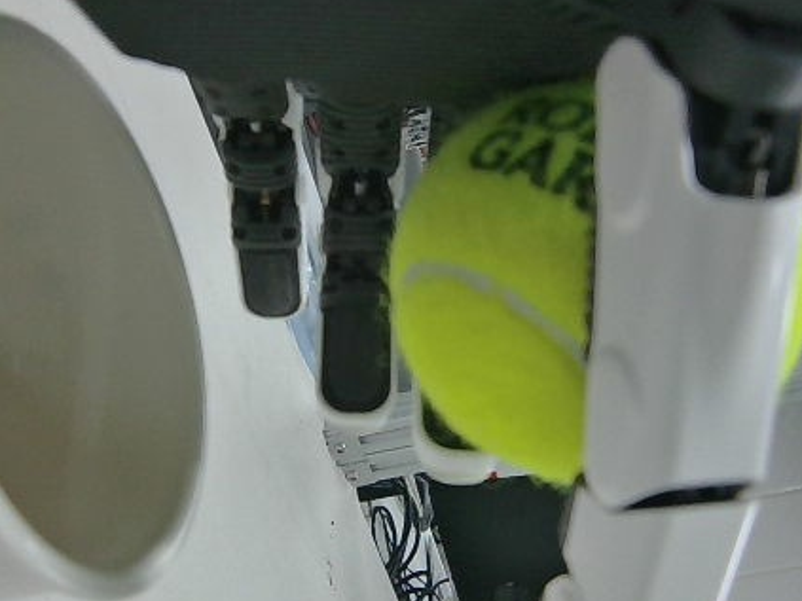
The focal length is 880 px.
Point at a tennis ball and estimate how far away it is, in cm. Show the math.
Pixel: (512, 308)
Opposite edges: (483, 449), (498, 102)
Apparent span = sqrt((498 - 483)^2 + (449 - 102)^2) = 347 px
Actual span: about 4.1 cm
Distance from the camera = focal length * actual span / apparent span = 880 * 4.1 / 347 = 10.4 cm
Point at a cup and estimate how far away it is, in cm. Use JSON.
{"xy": [0, 344], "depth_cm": 16.1}
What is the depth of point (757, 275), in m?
0.072
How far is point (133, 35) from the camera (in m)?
0.090
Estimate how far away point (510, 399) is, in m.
0.103
